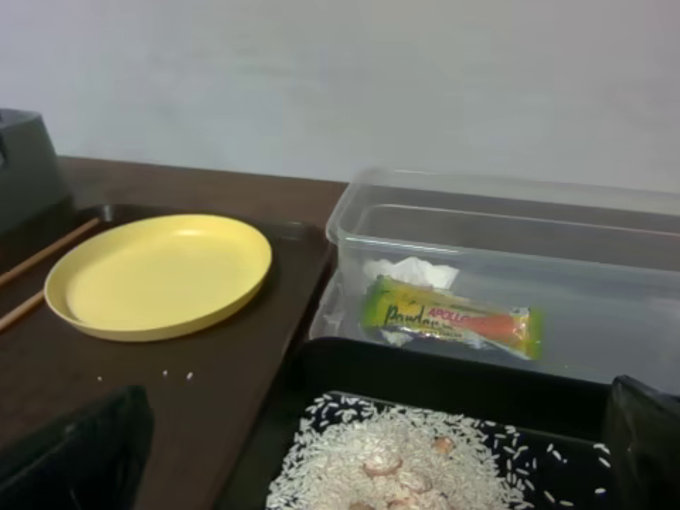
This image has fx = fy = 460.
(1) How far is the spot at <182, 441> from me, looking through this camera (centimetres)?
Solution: Roughly 27.9 cm.
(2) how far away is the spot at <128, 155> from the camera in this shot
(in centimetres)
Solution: Roughly 69.3 cm.
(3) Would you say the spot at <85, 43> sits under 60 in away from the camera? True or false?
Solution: True.
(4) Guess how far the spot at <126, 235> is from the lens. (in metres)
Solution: Roughly 0.467 m.
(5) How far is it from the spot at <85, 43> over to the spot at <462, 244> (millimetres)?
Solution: Roughly 565 mm.
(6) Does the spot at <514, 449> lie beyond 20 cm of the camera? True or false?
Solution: True.
